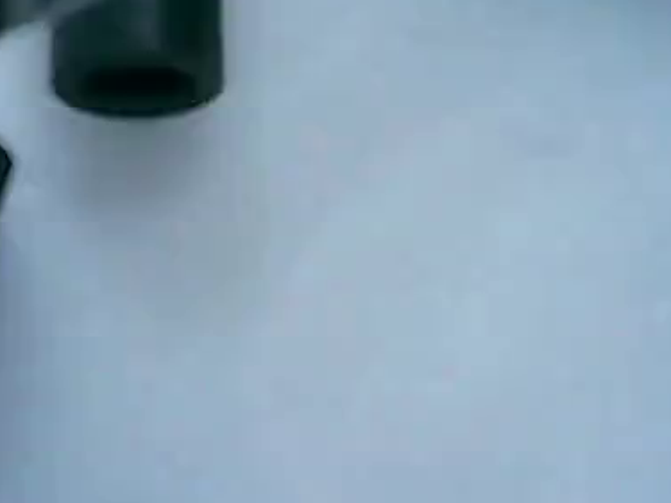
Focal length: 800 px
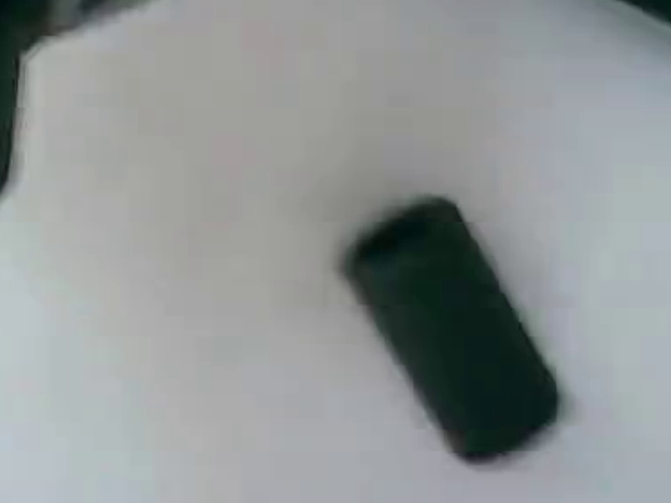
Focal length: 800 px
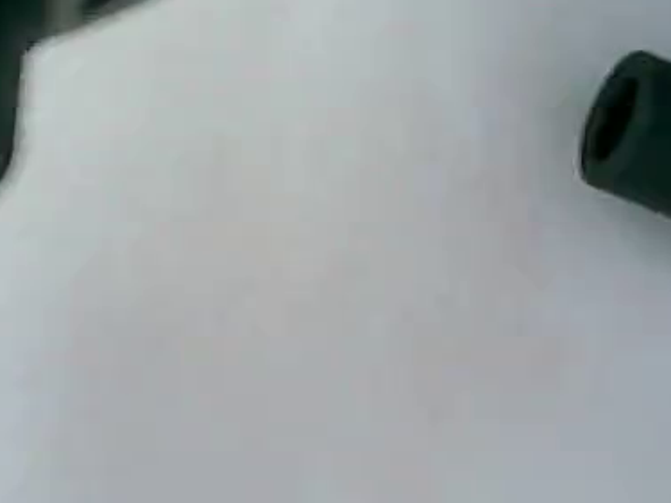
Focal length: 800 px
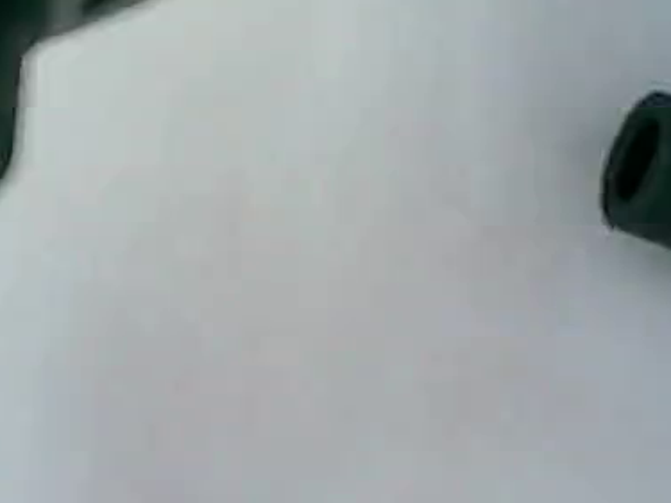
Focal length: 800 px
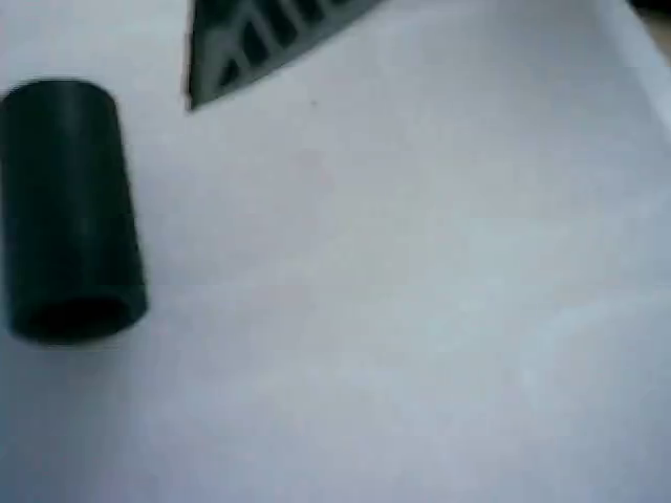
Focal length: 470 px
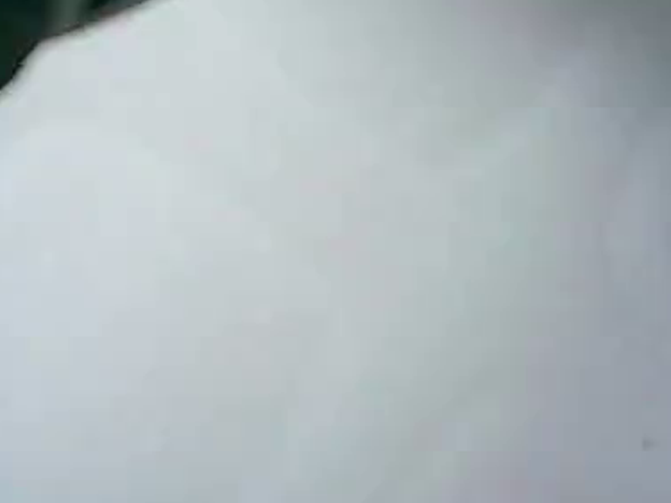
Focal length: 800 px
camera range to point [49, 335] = 23.1 centimetres
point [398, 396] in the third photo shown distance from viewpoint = 23.1 centimetres
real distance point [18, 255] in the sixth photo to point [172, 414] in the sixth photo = 6.6 centimetres
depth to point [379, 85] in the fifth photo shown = 14.6 centimetres
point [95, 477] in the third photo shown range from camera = 21.9 centimetres
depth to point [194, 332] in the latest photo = 23.9 centimetres
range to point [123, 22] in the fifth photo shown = 14.3 centimetres
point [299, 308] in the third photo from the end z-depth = 23.4 centimetres
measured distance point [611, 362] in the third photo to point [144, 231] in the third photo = 14.0 centimetres
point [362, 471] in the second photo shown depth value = 24.1 centimetres
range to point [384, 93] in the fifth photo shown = 14.6 centimetres
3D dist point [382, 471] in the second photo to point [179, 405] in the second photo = 6.4 centimetres
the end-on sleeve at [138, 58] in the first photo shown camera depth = 14.8 centimetres
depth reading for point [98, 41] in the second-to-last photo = 14.4 centimetres
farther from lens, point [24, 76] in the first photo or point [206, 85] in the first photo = Point [24, 76] in the first photo
